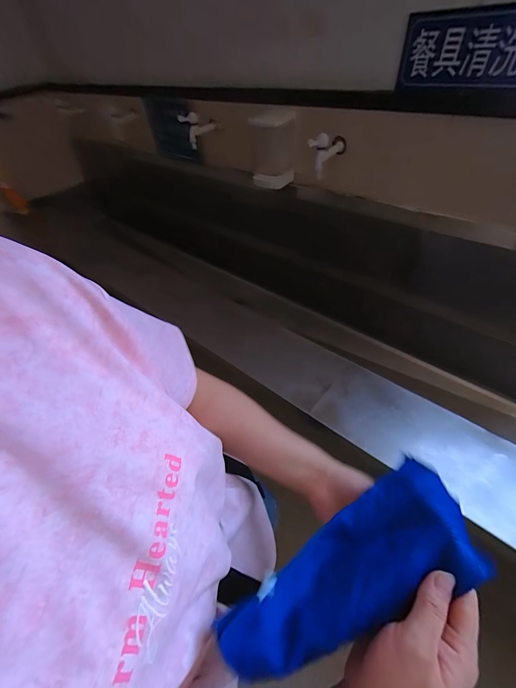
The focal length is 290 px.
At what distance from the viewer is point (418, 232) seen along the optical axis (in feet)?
2.59

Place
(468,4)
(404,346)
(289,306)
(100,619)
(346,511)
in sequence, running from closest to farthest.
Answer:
(100,619) → (346,511) → (468,4) → (404,346) → (289,306)

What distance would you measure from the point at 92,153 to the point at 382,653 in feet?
6.43

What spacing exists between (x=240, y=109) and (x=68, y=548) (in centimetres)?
106.6

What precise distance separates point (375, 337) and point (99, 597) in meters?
1.00

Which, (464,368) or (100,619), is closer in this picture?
(100,619)

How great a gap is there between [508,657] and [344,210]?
1.53 meters

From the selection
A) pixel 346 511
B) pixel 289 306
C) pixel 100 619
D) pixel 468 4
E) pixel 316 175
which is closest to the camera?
pixel 100 619

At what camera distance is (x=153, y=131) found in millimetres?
1146

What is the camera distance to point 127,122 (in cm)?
116.9

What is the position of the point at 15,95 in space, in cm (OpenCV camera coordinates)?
(-113.9, -116.2, 134.5)

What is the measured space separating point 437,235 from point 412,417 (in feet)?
1.61

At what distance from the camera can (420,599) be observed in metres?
0.22

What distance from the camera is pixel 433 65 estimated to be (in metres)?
0.56

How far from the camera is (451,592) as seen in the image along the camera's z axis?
225 millimetres

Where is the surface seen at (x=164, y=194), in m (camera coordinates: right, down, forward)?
(-0.438, -0.702, 1.344)

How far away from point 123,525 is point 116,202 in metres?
1.75

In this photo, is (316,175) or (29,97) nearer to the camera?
(316,175)

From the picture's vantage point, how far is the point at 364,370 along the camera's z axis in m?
0.73

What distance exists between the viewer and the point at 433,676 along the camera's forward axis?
191 millimetres

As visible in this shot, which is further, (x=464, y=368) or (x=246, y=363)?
(x=464, y=368)

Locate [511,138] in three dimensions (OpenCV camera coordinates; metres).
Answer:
(0.511, -0.414, 0.580)

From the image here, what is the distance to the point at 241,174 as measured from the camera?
1023 millimetres
